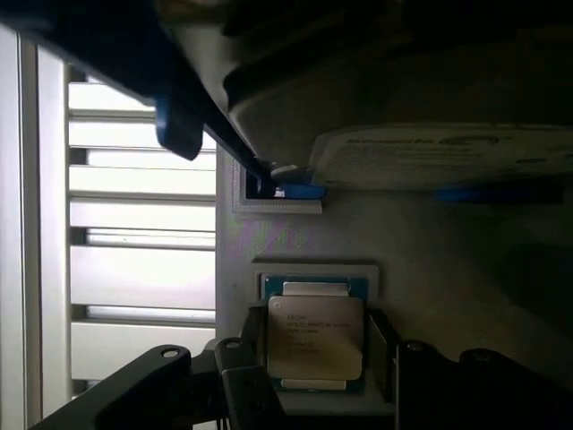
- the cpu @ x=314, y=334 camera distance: 14.6 centimeters.
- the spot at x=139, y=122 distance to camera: 17.3 centimeters.
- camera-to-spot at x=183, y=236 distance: 17.6 centimeters.
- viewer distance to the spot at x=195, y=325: 17.9 centimeters.
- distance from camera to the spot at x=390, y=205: 16.4 centimeters.
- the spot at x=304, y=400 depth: 16.0 centimeters.
